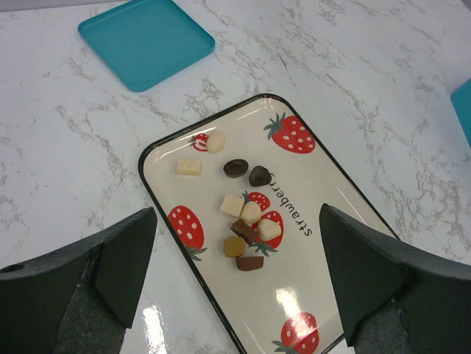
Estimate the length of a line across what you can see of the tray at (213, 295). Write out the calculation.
Real span: about 26.8 cm
Edges: (194, 274), (353, 182)
Span in pixels = sqrt((353 - 194)^2 + (274 - 182)^2) = 184 px
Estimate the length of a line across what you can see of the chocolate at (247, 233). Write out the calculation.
Real span: about 3.6 cm
Edges: (234, 223), (255, 240)
Span in pixels = sqrt((255 - 234)^2 + (240 - 223)^2) = 27 px
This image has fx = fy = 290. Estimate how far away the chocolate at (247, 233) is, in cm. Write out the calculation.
Depth = focal length * real span / span in pixels = 290 * 3.6 / 27 = 38.7 cm
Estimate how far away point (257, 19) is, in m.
0.580
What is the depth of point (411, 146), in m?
0.497
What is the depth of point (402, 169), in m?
0.476
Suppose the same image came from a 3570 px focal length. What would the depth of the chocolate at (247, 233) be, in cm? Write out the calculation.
Depth = focal length * real span / span in pixels = 3570 * 3.6 / 27 = 476.0 cm
